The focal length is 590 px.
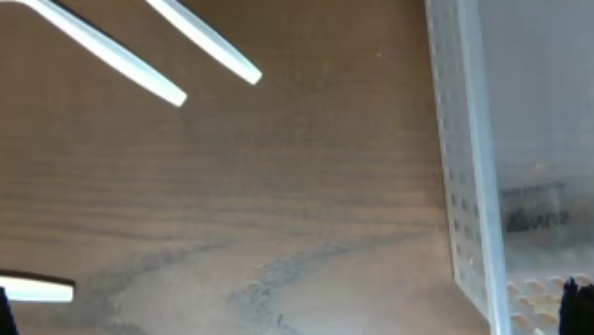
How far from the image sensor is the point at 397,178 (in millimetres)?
331

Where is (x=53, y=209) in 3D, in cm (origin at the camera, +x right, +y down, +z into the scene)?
(-13.2, 2.2, 31.8)

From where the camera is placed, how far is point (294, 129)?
32.5 centimetres

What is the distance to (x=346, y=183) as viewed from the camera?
32.9 cm

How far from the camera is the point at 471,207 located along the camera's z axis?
270 mm

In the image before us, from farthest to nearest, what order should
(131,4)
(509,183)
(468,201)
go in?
(509,183), (131,4), (468,201)

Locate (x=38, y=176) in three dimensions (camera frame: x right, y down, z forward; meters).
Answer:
(-0.140, 0.005, 0.316)

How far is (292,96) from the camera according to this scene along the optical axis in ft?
1.061

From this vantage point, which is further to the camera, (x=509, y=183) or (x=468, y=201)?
(x=509, y=183)

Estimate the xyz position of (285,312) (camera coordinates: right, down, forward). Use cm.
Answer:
(-0.7, 7.9, 33.2)

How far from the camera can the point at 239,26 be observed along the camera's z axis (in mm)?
318

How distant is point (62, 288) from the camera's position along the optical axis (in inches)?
12.67

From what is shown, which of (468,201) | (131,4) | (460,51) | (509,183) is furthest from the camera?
(509,183)

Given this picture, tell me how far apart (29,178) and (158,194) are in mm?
70

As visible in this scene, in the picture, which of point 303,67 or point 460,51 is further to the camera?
point 303,67

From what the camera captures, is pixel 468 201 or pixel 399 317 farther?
pixel 399 317

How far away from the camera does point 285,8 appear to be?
0.319m

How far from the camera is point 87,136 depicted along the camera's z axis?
317 mm

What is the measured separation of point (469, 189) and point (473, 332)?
0.110 metres

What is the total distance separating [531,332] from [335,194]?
0.117 m

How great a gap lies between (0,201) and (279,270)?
0.511 feet

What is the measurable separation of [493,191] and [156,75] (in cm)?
18.3

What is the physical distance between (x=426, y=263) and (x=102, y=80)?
205 mm
